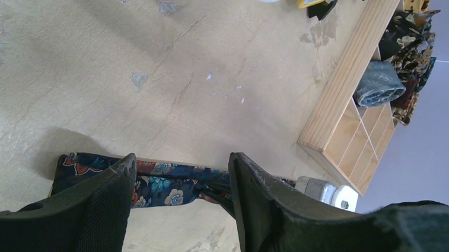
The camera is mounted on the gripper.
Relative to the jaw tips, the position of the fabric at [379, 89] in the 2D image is higher.
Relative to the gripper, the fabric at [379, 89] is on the right.
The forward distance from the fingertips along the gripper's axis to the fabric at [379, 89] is 25.2 centimetres.
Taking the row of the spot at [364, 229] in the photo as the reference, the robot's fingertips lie above it.
